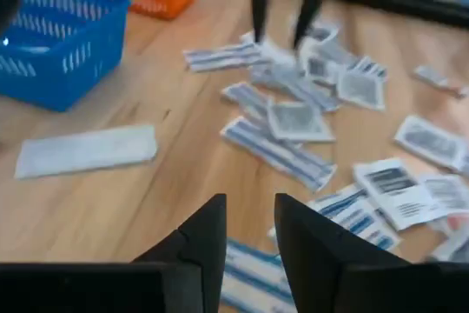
1. After a 5 inches push forward along its pointing axis, is the end effector still shy of the blue-striped packet at pixel 295,161? Answer yes or no.
No.
2. What left-right shift would put the TCP in line with the blue-striped packet at pixel 295,161?
Right by 1.7 inches.
